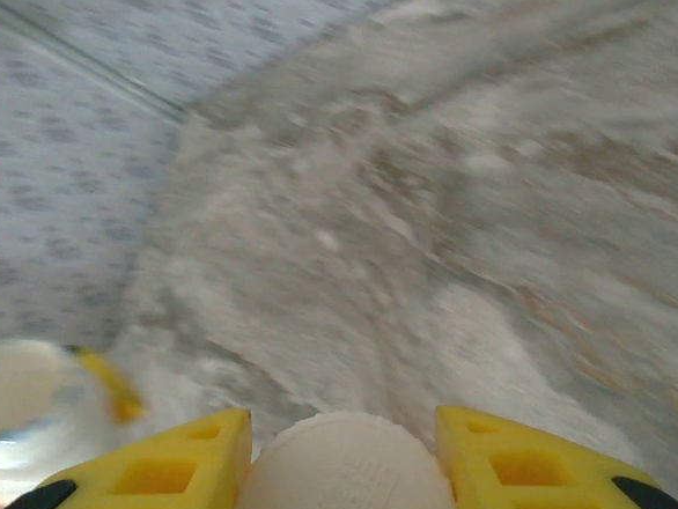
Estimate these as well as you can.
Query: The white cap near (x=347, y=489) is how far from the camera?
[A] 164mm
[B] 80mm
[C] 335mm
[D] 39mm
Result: [B]
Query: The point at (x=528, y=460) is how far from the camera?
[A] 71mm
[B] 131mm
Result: [A]
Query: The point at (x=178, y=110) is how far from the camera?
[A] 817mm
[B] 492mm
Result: [A]
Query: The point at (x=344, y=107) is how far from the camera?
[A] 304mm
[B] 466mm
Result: [B]
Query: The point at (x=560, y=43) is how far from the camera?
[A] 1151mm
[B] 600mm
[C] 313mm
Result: [C]
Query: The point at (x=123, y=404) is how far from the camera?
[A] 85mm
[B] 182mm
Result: [B]
